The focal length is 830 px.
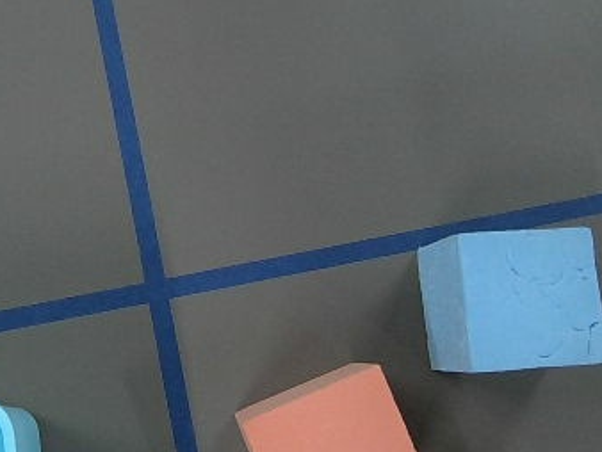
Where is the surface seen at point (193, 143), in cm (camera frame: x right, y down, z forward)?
(-5.4, -4.1, 40.9)

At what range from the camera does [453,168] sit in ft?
1.400

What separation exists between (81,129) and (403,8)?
0.178m

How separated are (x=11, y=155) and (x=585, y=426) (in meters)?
0.310

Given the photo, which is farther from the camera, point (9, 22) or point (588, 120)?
point (588, 120)

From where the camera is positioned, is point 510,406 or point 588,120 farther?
point 588,120

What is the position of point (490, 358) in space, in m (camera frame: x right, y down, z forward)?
(0.079, 0.056, 0.356)

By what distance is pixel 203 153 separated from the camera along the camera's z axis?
409mm

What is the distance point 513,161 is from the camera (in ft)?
1.417

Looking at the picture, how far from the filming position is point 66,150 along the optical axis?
40.0 cm

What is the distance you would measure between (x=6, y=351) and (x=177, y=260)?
9.1 centimetres

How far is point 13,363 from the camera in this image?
38.2cm

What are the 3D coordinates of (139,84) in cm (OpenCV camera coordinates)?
(-8.1, -7.1, 41.0)

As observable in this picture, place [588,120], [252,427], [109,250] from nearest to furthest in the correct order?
[252,427], [109,250], [588,120]

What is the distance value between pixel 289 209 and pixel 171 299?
0.073m

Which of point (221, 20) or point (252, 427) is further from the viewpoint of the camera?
point (221, 20)

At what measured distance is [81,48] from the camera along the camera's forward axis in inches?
16.05

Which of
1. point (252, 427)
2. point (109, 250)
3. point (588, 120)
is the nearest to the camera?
point (252, 427)

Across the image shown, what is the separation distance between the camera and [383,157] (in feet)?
1.385

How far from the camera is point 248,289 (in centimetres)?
40.3

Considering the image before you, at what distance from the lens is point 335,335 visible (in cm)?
40.6

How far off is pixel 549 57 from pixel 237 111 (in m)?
0.166

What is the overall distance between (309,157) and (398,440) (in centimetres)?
14.7
